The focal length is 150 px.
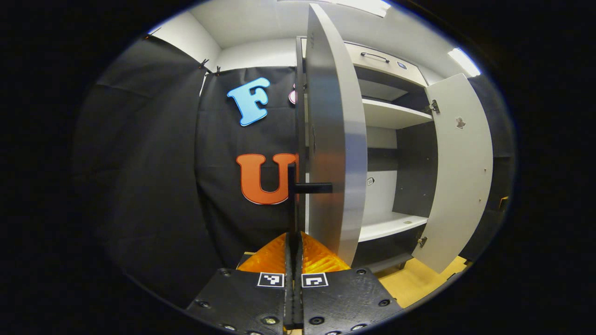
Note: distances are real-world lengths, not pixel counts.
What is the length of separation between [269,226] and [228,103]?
76.4cm

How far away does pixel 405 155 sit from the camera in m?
0.445

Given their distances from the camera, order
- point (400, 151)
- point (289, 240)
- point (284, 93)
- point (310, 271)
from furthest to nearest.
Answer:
point (284, 93)
point (400, 151)
point (289, 240)
point (310, 271)

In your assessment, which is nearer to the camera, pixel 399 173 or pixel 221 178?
pixel 399 173

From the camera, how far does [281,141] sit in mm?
698

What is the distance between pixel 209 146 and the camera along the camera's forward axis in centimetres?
66.0

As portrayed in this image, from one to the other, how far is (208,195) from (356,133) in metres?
0.786

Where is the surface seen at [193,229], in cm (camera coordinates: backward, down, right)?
(-57.8, 35.6, -53.6)

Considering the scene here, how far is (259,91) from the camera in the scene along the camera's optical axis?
2.182ft

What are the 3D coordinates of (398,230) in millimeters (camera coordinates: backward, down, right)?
(-303, 188, 274)

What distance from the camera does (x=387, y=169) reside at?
49.0 cm

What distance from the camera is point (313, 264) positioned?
0.268 feet

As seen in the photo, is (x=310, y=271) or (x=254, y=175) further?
(x=254, y=175)

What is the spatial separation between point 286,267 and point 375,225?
1.341ft

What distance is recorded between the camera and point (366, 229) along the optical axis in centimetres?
36.2

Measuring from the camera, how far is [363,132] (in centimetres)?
10.6

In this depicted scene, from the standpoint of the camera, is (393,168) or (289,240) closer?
(289,240)

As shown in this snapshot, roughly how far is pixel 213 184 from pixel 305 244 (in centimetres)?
71.2

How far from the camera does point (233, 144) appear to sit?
67.6 centimetres

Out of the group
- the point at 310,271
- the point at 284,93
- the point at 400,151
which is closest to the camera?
the point at 310,271

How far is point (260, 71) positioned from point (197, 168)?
696 mm

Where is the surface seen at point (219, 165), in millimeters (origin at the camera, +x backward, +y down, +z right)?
(-674, -20, -390)

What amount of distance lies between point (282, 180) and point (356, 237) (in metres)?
0.605
